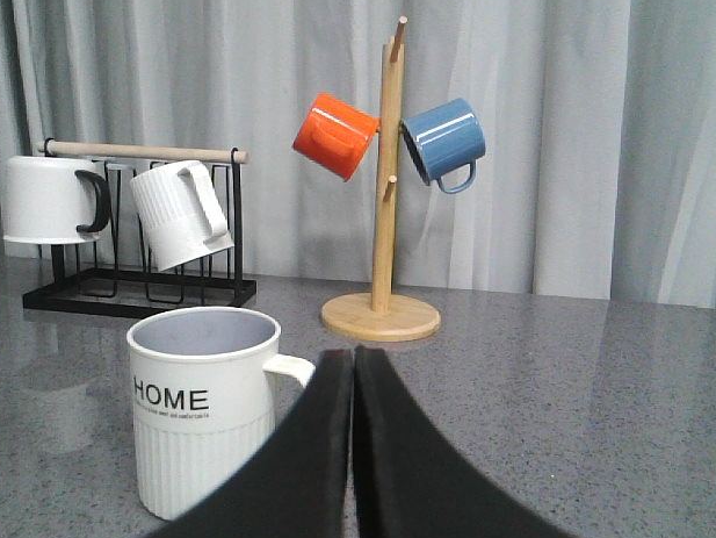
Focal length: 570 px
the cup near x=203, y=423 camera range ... 0.29 m.
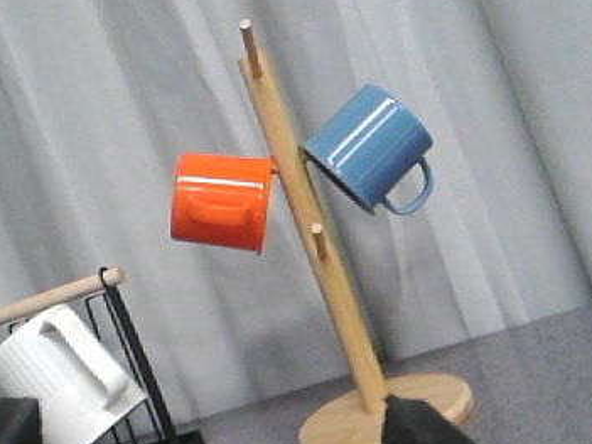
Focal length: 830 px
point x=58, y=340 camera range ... 0.61 m.
